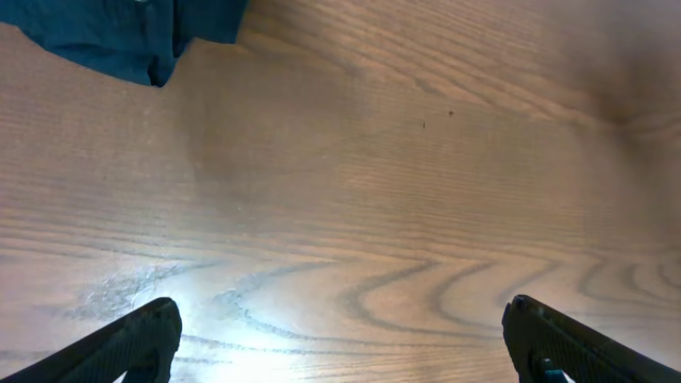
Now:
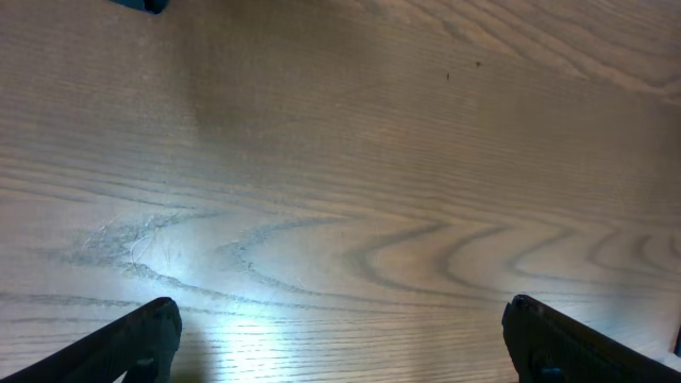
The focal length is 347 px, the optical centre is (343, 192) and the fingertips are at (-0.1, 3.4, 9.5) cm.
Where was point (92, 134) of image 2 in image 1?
[99, 195]
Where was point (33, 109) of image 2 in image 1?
[47, 174]
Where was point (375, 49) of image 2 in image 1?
[355, 106]
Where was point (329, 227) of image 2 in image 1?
[322, 271]
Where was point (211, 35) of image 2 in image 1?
[208, 102]
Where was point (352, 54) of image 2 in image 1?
[336, 111]
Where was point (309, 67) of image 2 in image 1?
[297, 125]
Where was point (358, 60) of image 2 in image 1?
[341, 116]
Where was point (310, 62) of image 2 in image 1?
[297, 120]
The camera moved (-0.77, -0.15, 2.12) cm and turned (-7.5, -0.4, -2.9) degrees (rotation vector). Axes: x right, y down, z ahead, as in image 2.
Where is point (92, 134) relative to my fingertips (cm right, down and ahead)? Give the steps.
In image 1: (99, 195)
Lens distortion: small
Without the rotation = (99, 195) rotated by (7.5, 0.4, 2.9) degrees = (102, 137)
Disparity in x = 102 - 92 = 10 px
Pixels from centre = 102 - 343 = -241 px
Depth = (focal length * move right - pixels from centre * move ahead) / disparity = (347 * (-0.77) - (-241) * 2.12) / 10 = (-267.19 - (-510.92)) / 10 = 243.73 / 10 = 24.4 cm
Right of the camera: about -17.9 cm
Down from the camera: about -4.1 cm
Offset = (right, down, depth) - fingertips = (-17.9, -4.1, 24.4) - (-0.1, 3.4, 9.5) = (-17.8, -7.5, 14.9) cm
Between the fingers? no
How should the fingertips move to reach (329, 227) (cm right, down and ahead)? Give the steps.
In image 1: (322, 271)
Lens distortion: small
Without the rotation = (322, 271) rotated by (7.5, 0.4, 2.9) degrees = (322, 223)
Disparity in x = 322 - 329 = -7 px, too small to triangulate
Estimated depth: about 31.3 cm
Right of the camera = (x - centre x) * depth / focal length = (329 - 343) * 31.3 / 347 = -1.3 cm
Down from the camera = (y - centre y) * depth / focal length = (227 - 192) * 31.3 / 347 = 3.2 cm
Offset = (right, down, depth) - fingertips = (-1.3, 3.2, 31.3) - (-0.1, 3.4, 9.5) = (-1.2, -0.2, 21.8) cm
Between the fingers? no
